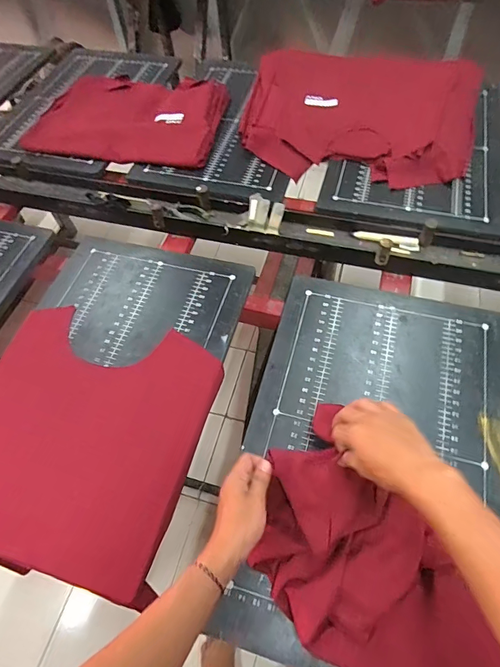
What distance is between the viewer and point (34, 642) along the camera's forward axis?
4.196ft

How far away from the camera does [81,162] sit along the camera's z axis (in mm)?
1057

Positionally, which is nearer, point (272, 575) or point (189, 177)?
point (272, 575)

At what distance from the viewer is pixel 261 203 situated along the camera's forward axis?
0.863 meters

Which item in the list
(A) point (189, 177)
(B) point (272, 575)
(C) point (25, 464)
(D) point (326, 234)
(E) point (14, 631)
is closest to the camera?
(B) point (272, 575)

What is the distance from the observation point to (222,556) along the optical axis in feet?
1.443

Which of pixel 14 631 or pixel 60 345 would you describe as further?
pixel 14 631

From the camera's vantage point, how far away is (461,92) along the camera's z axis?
1.037m

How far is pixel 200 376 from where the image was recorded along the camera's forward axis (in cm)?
73.4

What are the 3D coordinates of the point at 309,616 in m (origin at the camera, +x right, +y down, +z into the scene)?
(0.072, 0.341, 0.482)

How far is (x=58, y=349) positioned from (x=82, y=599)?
1055mm

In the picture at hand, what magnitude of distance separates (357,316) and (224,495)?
16.35 inches

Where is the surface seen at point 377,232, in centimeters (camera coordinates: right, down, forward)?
(27.4, -21.7, 85.6)

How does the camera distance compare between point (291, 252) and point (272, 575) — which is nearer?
point (272, 575)

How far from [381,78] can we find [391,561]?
1169 mm

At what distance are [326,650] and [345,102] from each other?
1.155 metres

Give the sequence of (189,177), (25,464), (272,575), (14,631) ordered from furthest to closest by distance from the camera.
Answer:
(14,631), (189,177), (25,464), (272,575)

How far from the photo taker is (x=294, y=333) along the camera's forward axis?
73.8 centimetres

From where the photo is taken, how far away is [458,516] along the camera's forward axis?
369 mm

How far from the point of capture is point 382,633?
47.8 centimetres

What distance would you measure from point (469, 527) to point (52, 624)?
1.485 metres

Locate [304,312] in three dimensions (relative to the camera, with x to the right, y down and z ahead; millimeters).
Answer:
(104, -40, 758)

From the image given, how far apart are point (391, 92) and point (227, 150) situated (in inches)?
18.35
